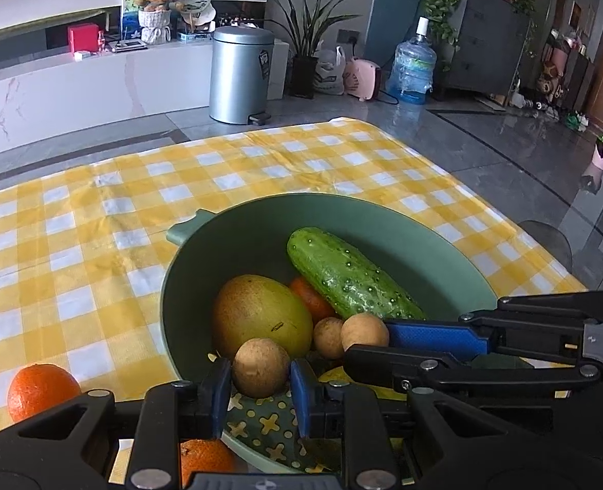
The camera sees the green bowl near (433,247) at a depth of 258 mm.
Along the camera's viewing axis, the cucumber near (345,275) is 220 mm out.
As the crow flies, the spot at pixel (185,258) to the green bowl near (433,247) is 166 mm.
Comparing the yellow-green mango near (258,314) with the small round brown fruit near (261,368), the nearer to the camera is the small round brown fruit.
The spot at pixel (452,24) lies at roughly 2190 mm from the camera.
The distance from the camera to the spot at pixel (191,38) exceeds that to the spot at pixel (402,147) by 928 mm.
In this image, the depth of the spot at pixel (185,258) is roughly 200 mm.
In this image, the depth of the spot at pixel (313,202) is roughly 267 mm.
